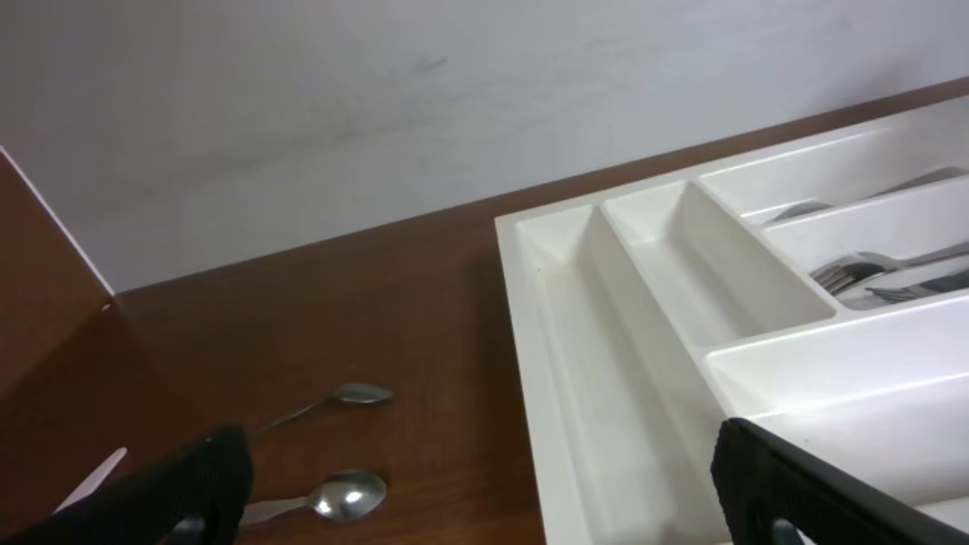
In which direction and by how much should the end effector translate sideways to align with the spoon @ [348, 497], in centimeters?
For the spoon @ [348, 497]: 7.9 centimetres left.
Project the fingertip-to-spoon @ [348, 497] vector onto the approach axis: how long is it, in centimeters?
About 12.7 centimetres along the axis.
What vertical offset, in the gripper frame, lies between the spoon @ [348, 497] and the gripper's approach axis, in centimeters?
Target offset 16.9 centimetres down.
